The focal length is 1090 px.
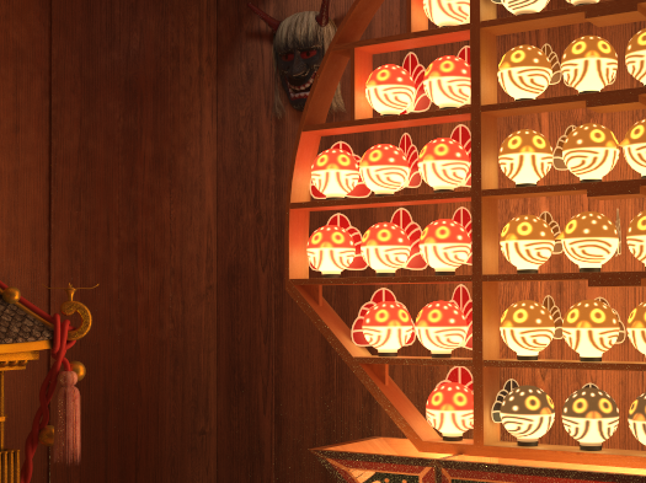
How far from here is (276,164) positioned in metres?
3.97

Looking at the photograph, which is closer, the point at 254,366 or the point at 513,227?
the point at 513,227

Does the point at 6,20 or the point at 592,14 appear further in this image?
the point at 6,20

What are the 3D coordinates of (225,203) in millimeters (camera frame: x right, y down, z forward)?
(-364, -142, 4098)

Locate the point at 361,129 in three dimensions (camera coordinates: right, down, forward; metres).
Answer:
(0.11, -0.32, 3.10)

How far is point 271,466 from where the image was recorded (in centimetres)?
392

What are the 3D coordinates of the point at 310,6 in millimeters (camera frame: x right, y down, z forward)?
(-43, -840, 3919)

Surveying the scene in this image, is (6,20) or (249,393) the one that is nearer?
(6,20)

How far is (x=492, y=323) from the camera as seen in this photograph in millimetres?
2840

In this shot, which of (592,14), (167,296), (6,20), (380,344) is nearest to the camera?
(592,14)

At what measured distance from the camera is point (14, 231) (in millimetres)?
3322

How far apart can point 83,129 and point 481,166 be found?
142cm

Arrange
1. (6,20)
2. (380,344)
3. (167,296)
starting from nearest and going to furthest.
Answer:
(380,344), (6,20), (167,296)

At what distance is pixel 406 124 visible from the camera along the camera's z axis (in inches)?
119

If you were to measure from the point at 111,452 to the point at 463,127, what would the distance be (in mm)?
1617

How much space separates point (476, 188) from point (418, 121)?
0.27 meters

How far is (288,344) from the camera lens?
12.8ft

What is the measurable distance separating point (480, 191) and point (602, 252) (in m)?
0.36

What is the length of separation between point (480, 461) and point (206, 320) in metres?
1.47

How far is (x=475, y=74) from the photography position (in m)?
2.84

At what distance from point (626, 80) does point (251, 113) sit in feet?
4.66

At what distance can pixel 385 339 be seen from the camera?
9.70ft

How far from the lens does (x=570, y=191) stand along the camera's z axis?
2.68 metres
